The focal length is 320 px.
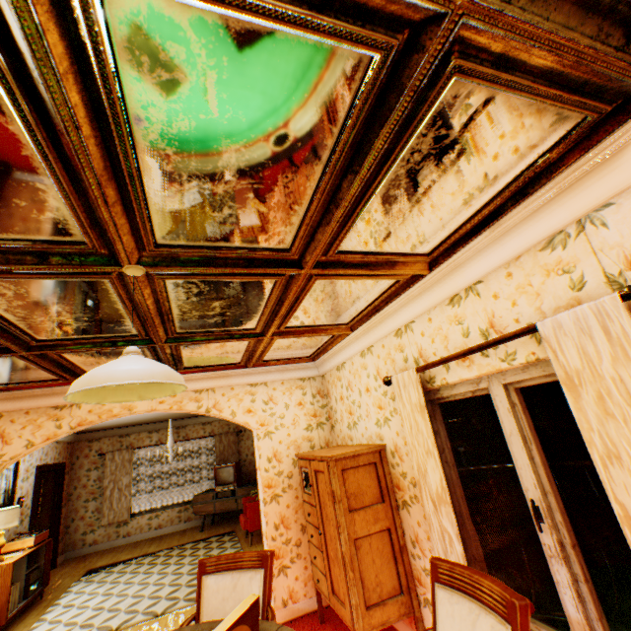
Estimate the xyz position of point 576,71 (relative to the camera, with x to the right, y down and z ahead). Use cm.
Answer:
(88, -83, 107)

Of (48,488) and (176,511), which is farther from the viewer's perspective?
(176,511)

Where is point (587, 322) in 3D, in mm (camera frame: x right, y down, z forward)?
(1310, 36, 1521)

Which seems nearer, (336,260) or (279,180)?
(279,180)

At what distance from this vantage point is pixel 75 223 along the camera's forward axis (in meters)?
1.38

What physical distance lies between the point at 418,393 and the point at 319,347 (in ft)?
5.72

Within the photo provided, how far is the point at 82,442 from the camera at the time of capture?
9.52 metres

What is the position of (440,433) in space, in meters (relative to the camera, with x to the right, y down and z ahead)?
(1.11, 1.05, 2.82)

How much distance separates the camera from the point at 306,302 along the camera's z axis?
2.67 m

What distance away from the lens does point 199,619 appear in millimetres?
2502

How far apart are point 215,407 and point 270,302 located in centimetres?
272

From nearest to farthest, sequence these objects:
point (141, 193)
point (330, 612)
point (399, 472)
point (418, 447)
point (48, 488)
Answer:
point (141, 193) → point (418, 447) → point (399, 472) → point (330, 612) → point (48, 488)

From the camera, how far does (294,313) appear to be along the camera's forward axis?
9.19 ft

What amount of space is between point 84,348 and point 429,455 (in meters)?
3.05

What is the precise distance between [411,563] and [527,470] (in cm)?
187

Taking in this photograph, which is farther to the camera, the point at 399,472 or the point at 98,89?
the point at 399,472

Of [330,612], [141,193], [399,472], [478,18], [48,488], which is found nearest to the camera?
[478,18]

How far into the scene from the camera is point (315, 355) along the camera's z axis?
183 inches

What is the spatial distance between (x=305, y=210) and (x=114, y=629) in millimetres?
6286

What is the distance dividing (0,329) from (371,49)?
110 inches

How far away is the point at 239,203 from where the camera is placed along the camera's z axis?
1.43 m

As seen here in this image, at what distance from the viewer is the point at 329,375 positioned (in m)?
4.89

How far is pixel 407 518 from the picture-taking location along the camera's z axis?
3146 millimetres
